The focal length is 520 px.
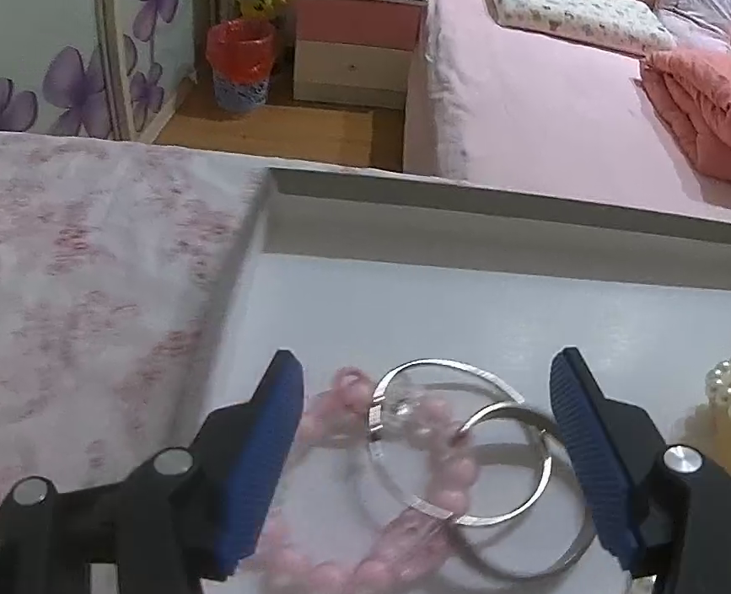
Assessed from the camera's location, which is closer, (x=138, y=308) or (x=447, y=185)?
(x=138, y=308)

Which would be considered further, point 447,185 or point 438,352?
point 447,185

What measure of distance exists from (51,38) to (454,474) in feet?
4.23

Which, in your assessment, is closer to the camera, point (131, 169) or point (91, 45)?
point (131, 169)

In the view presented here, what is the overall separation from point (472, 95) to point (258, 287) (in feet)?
3.26

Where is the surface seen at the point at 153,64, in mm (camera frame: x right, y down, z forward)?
(-725, -740, 1495)

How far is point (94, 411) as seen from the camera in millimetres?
186

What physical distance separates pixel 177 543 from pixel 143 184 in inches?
10.51

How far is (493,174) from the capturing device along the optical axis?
34.42 inches

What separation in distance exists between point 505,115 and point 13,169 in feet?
3.17

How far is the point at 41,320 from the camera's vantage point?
211 mm

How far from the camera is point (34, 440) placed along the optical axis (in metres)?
0.17

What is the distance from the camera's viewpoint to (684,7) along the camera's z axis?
1518 mm

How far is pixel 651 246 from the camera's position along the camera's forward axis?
10.28 inches

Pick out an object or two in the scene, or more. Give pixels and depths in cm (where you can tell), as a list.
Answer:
- thicker open silver bangle (515, 574)
- thin silver bangle (431, 365)
- white tray (515, 207): 25.5 cm
- pink floral cloth (9, 275): 22.6 cm
- pink bead bracelet (330, 578)

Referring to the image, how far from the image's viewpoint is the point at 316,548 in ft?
0.52

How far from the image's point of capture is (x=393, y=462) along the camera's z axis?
0.606ft

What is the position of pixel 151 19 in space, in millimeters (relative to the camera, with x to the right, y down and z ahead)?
(-714, -850, 1384)
